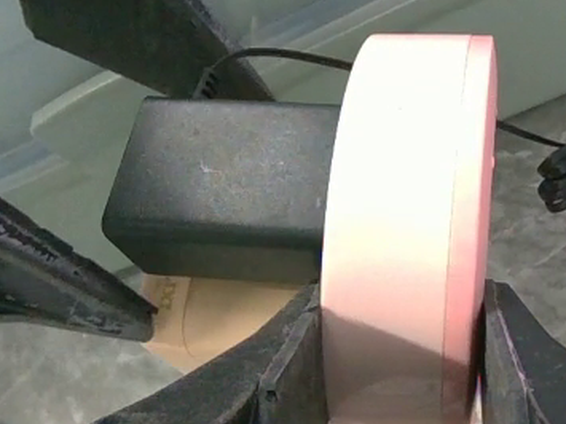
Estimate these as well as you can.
**need distance the round pink socket at [408, 246] to the surface at [560, 61]
[a] 21.8 centimetres
[b] 11.7 centimetres**
[a] 21.8 centimetres

**What's the z-distance of the surface at [286, 349] from the camera?
[a] 23.1 centimetres
[b] 11.2 centimetres**
[b] 11.2 centimetres

**Find the depth of the round pink socket at [408, 246].
[a] 6.2 centimetres
[b] 23.0 centimetres
[c] 11.9 centimetres
[d] 44.5 centimetres**
[c] 11.9 centimetres

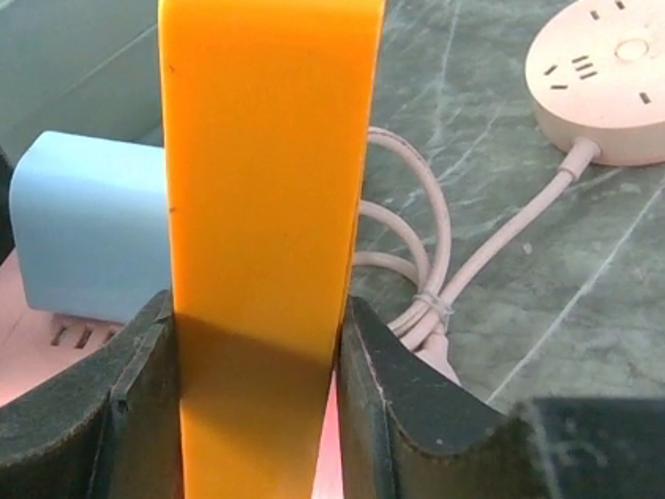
**need distance the surface at [583, 243] to the round pink power strip at [643, 62]
[a] 24.6 centimetres
[b] 9.2 centimetres
[c] 40.3 centimetres
[d] 15.0 centimetres**
[b] 9.2 centimetres

**What's the z-distance of the surface at [270, 278] from the camera?
[a] 12.0 centimetres
[b] 18.4 centimetres**
[a] 12.0 centimetres

**Find the depth of the round pink power strip at [643, 62].
[a] 32.7 centimetres
[b] 52.8 centimetres**
[a] 32.7 centimetres

